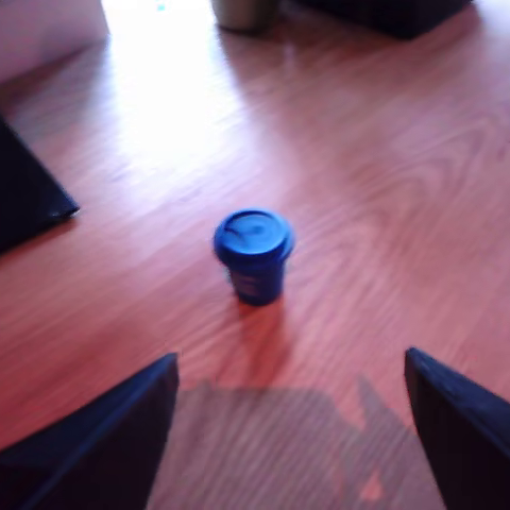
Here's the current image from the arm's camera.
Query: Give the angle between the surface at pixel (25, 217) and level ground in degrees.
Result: 2°
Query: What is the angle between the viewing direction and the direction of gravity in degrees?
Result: 41°
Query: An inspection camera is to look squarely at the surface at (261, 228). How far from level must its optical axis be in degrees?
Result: 87°
